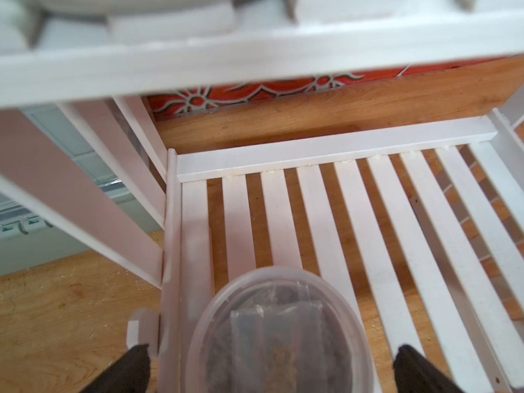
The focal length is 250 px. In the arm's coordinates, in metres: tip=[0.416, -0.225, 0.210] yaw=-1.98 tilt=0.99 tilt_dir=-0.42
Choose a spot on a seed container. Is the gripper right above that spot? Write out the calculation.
Seed container: at (278, 354)
Where the gripper would land: (268, 356)
Offset right in the image ≈ 0.004 m
Offset up in the image ≈ 0.001 m
Image right, in the arm's axes = (cos(yaw), sin(yaw)) = (cos(-1.98), sin(-1.98)) = (-0.398, -0.917)
Image up, in the arm's axes = (-sin(yaw), cos(yaw)) = (0.917, -0.398)
Move = offset right × image right + offset up × image up = 0.004 × (-0.398, -0.917) + 0.001 × (0.917, -0.398) = (-0.001, -0.004) m
Target = tip + move = (0.416, -0.225) + (-0.001, -0.004) = (0.415, -0.229) m
Length of the move = √((-0.001)² + (-0.004)²) = 0.004 m
Lined up (within 0.02 m)? 0.004 < 0.02, so yes
